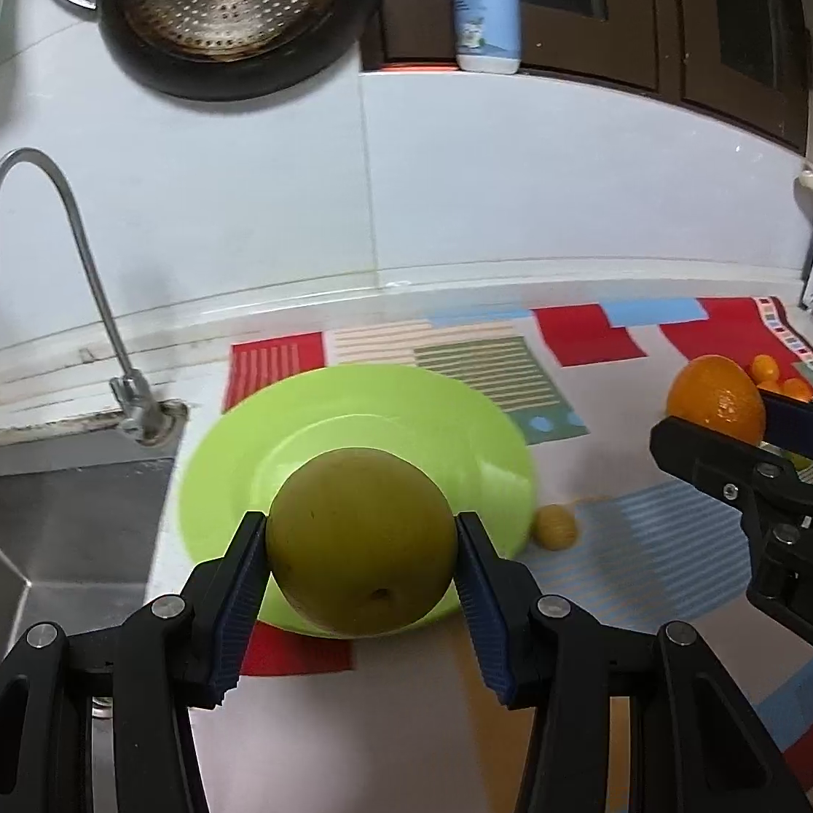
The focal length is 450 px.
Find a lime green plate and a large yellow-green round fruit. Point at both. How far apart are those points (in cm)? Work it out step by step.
Lime green plate: at (234, 445), depth ~ 30.4 cm
Large yellow-green round fruit: at (362, 540), depth ~ 9.4 cm
Difference in the image plane ~ 8.8 cm
Depth difference = 30.4 - 9.4 = 21.0 cm
Straight-line distance = sqrt(difference in the image plane**2 + depth difference**2) = sqrt(8.8**2 + 21.0**2) = 22.8 cm
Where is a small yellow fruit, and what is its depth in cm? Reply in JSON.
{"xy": [556, 527], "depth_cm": 22.3}
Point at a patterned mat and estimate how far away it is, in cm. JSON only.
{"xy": [657, 569], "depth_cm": 20.9}
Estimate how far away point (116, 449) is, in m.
0.36
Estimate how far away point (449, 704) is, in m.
0.17
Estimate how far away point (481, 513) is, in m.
0.25
